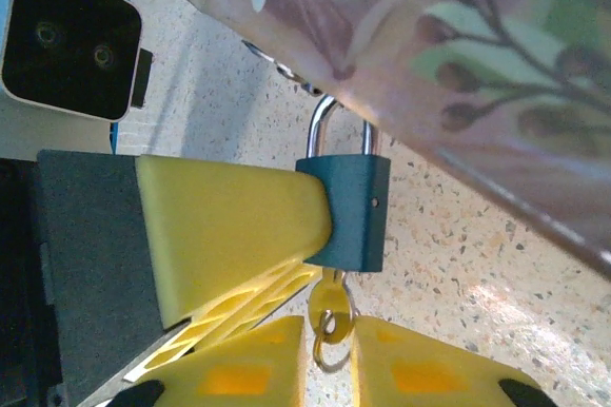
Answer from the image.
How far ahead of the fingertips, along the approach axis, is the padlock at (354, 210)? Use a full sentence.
Along where the gripper points, the separation between its tips and the padlock at (354, 210) is 0.7cm.

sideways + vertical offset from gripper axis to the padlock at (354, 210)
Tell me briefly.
Go 0.5cm right and 2.9cm up.

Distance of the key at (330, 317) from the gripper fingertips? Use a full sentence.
The straight-line distance between the gripper tips and the key at (330, 317) is 0.5cm.

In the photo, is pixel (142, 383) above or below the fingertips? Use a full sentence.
Pixel (142, 383) appears below the fingertips in the photo.

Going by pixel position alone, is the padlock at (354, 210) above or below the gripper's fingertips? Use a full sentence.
The padlock at (354, 210) appears above the gripper's fingertips in the picture.

